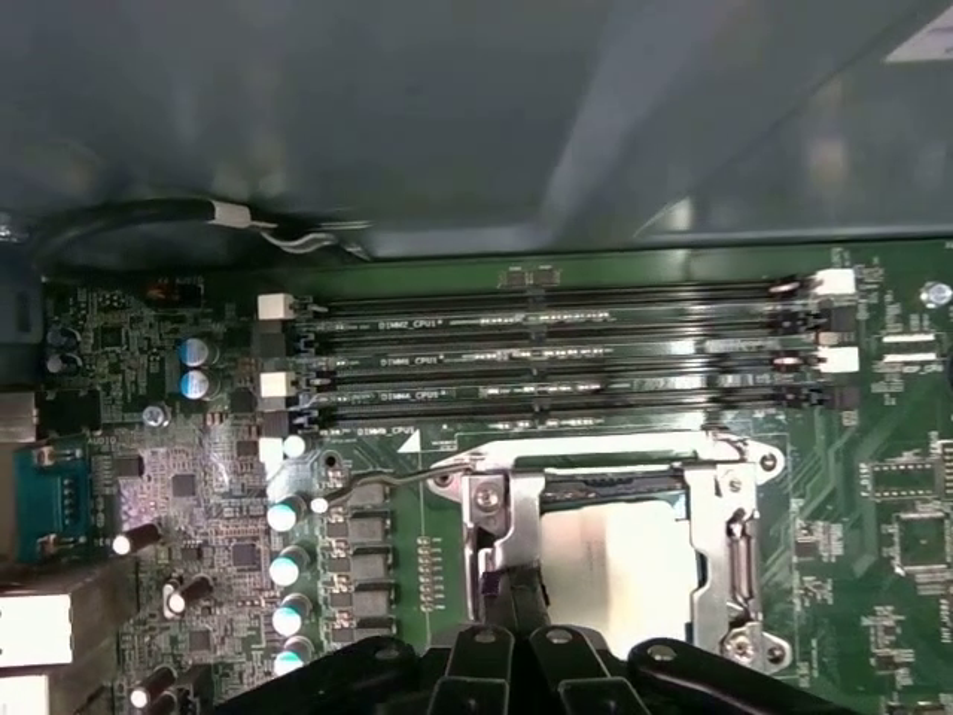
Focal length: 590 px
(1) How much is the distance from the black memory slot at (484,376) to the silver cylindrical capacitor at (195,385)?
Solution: Roughly 3.2 inches
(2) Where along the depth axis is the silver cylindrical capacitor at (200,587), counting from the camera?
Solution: Roughly 6.6 inches
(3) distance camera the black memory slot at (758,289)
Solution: Roughly 6.7 inches
